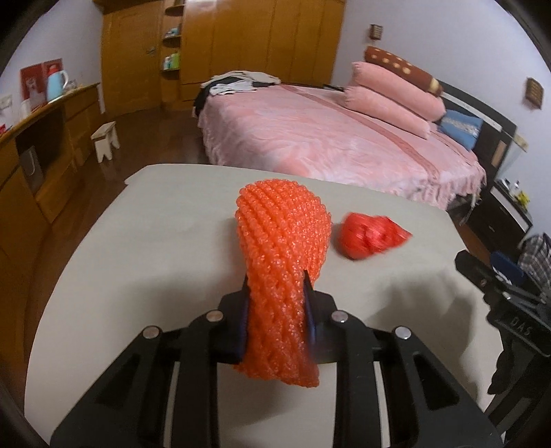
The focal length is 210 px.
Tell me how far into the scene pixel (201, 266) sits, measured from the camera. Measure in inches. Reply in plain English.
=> Pixel (201, 266) sits 7.6 inches from the camera.
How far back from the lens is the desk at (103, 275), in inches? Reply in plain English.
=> In camera coordinates, the desk at (103, 275) has a depth of 6.4 inches.
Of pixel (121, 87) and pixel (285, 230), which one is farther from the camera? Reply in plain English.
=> Checking pixel (285, 230) against pixel (121, 87), the farther from the camera turns out to be pixel (121, 87).
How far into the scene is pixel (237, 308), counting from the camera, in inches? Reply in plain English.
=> Pixel (237, 308) has a depth from the camera of 3.2 inches.
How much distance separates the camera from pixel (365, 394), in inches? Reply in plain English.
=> From the viewpoint of this photo, pixel (365, 394) is 1.6 inches away.
